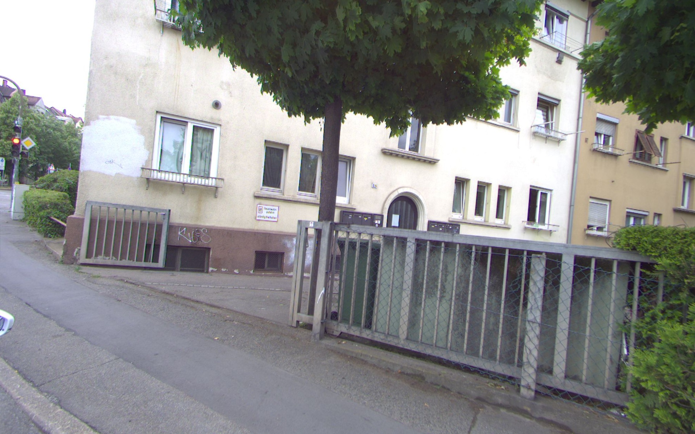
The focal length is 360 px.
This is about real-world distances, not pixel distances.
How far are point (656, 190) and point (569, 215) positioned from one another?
16.4ft

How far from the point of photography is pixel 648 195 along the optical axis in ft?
45.8

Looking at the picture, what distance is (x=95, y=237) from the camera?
6507mm

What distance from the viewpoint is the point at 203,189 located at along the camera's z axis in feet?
24.4

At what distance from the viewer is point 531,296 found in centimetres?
283

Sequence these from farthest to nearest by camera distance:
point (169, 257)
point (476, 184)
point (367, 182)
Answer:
point (476, 184) > point (367, 182) > point (169, 257)

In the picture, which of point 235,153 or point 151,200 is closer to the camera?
point 151,200

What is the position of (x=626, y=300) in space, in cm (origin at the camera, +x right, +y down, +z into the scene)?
(214, 54, 275)

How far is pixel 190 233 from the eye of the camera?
7.27 metres

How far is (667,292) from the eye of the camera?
2531 millimetres

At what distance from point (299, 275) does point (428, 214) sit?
12.9ft

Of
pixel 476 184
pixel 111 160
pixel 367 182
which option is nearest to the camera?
pixel 111 160

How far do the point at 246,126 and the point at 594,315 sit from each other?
7.03 metres

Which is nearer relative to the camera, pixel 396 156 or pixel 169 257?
pixel 169 257

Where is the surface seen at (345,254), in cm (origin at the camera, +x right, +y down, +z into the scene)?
(-4, 31, 403)

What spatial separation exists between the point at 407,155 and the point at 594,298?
7.01m

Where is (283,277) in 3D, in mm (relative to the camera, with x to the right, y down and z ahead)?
(-1485, 1116, 8085)

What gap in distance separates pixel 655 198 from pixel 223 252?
16337 millimetres

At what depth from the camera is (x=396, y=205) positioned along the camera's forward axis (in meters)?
11.1

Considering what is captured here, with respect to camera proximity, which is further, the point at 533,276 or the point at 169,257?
the point at 169,257

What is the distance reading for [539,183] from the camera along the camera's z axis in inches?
462

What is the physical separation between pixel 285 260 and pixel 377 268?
4483 millimetres

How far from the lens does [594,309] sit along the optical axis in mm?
2774
